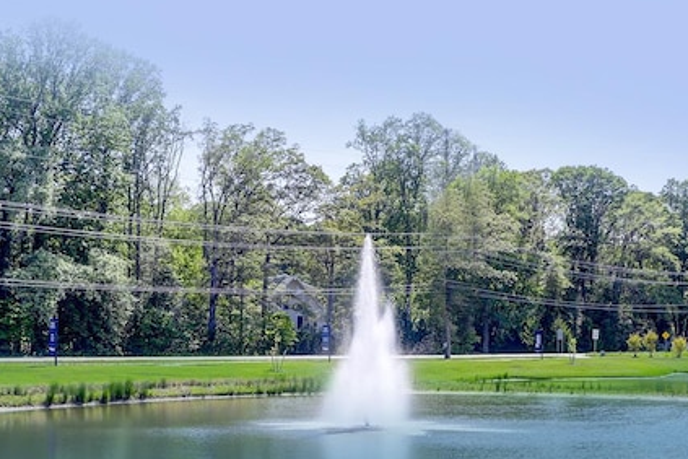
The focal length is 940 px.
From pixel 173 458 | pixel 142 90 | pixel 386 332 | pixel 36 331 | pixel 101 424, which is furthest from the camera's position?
pixel 142 90

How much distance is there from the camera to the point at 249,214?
76.8 metres

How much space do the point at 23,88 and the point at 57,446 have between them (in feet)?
134

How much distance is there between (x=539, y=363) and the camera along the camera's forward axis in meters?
67.0

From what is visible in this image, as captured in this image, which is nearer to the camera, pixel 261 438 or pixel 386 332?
pixel 261 438

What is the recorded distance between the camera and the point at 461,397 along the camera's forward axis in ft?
159

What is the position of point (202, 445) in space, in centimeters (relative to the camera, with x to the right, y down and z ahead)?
(-450, 686, 3000)

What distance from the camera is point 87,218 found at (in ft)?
219

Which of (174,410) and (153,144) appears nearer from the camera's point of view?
(174,410)

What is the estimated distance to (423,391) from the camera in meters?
52.2

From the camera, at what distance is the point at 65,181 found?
6724 cm

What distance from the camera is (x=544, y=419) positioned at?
38.5 meters

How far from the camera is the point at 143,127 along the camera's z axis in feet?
250

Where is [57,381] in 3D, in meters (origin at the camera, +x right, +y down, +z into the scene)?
(-13.30, 7.08, 44.13)

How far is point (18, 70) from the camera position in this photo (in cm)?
6586

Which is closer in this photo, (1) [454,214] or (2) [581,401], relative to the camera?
(2) [581,401]

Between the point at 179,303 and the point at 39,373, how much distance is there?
2835 cm

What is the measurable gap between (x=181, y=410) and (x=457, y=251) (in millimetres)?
41372

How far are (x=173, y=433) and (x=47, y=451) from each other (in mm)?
5079

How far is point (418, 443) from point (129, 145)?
1861 inches

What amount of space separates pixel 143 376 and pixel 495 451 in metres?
24.2

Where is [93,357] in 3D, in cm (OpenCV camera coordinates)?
(-1643, 839, 6225)

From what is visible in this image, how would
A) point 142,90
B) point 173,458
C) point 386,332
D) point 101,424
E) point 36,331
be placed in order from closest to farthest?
point 173,458, point 101,424, point 386,332, point 36,331, point 142,90
